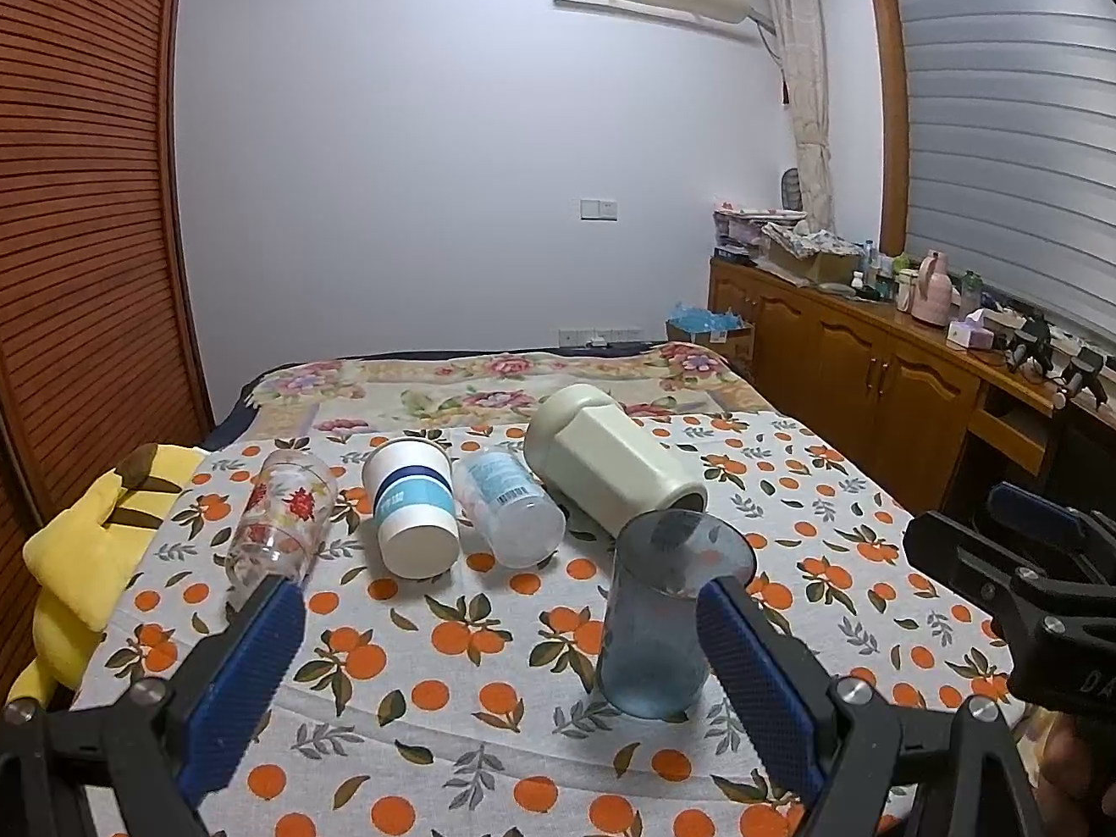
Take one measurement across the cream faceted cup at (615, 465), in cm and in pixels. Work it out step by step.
True span ~ 7.5 cm
Endpoints: (580, 509), (645, 430)
Span in the image = sqrt((645 - 580)**2 + (509 - 430)**2) = 102 px
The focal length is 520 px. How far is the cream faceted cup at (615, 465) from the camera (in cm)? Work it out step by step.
Depth = focal length * true span / span in the image = 520 * 7.5 / 102 = 38.2 cm
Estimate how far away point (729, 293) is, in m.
2.184
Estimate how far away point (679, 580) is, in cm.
20.6
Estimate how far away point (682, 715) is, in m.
0.243
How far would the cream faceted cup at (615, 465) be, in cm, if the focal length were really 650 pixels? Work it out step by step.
Depth = focal length * true span / span in the image = 650 * 7.5 / 102 = 47.8 cm
